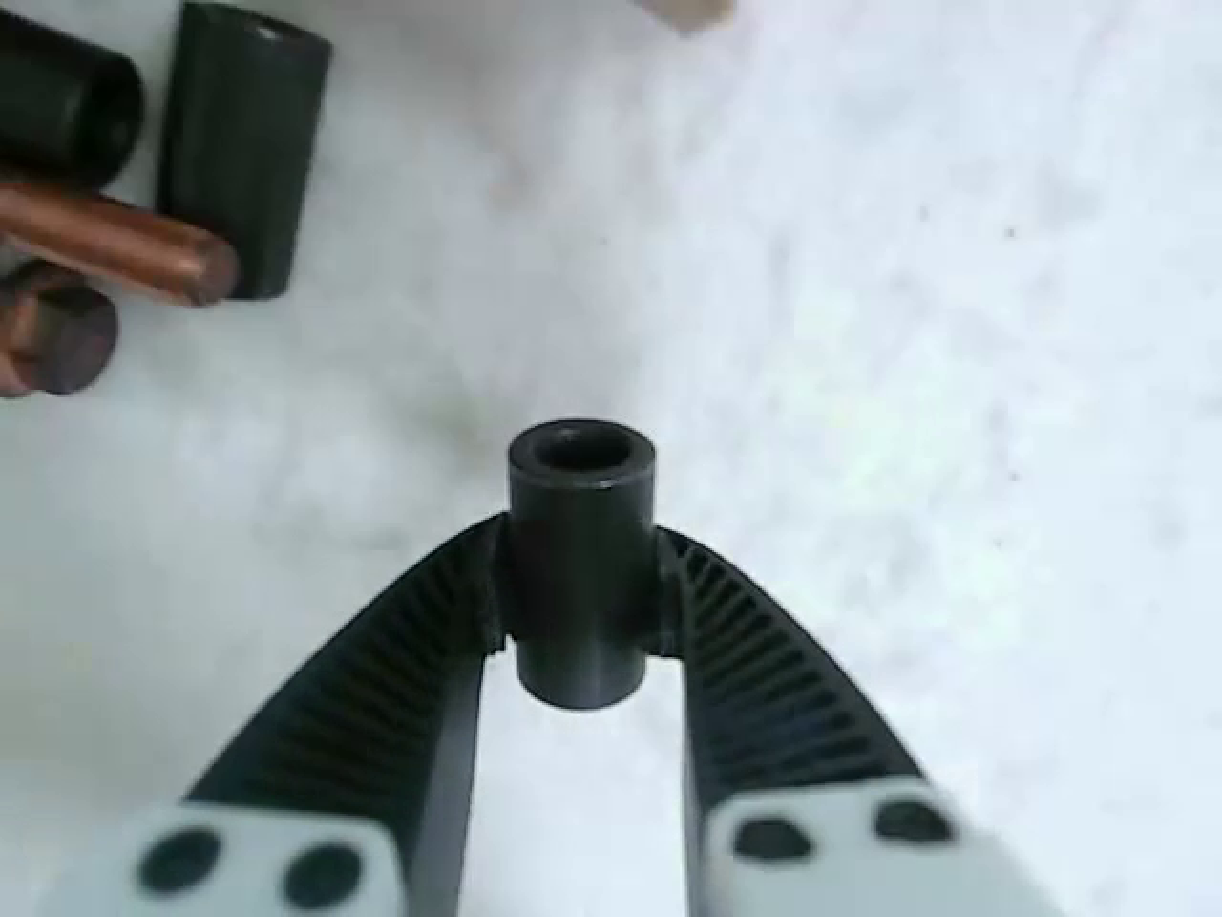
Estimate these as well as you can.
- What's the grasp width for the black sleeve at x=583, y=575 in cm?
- Approximately 2.2 cm
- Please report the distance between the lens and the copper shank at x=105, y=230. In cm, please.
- Approximately 10.8 cm
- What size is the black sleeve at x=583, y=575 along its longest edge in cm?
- Approximately 4.1 cm
